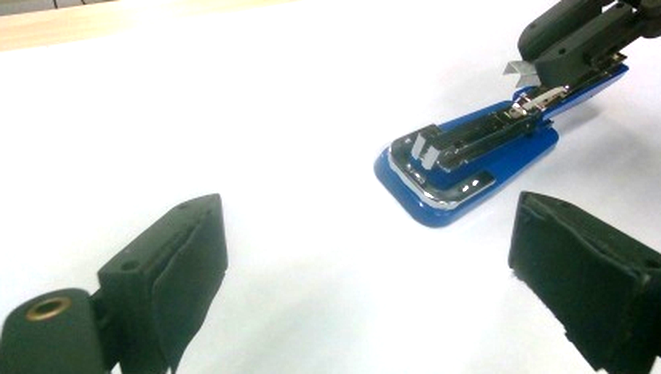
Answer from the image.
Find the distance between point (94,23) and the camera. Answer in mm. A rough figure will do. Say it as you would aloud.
Three hundred eight millimetres.

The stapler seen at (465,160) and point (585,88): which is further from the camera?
Point (585,88).

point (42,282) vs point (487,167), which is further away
Point (487,167).

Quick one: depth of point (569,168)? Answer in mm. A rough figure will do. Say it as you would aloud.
Two hundred thirty-four millimetres.

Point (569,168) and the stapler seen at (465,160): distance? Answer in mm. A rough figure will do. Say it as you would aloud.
One hundred one millimetres.

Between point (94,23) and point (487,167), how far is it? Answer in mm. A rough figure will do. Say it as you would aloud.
Three hundred forty-seven millimetres.

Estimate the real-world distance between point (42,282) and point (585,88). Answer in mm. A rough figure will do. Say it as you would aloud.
Three hundred thirty-six millimetres.

